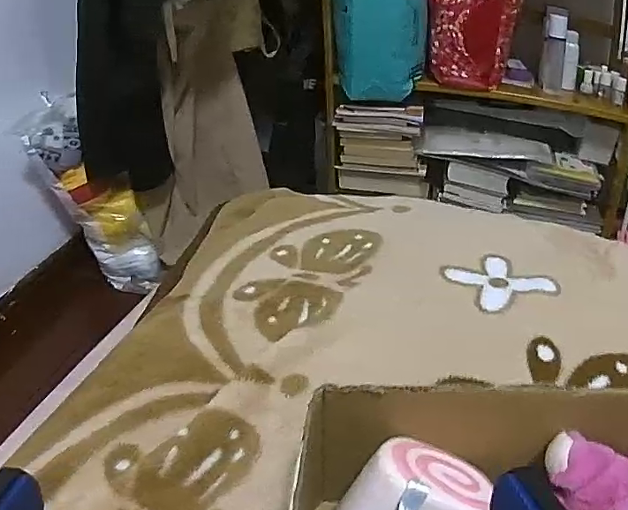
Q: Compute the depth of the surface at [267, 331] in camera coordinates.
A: approx. 46.8 centimeters
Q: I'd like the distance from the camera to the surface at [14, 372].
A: approx. 107.3 centimeters
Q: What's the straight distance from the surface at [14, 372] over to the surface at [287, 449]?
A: approx. 98.3 centimeters
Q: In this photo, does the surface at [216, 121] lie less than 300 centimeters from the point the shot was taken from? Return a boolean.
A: true
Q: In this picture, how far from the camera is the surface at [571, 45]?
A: approx. 106.7 centimeters
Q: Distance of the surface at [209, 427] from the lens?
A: approx. 37.1 centimeters
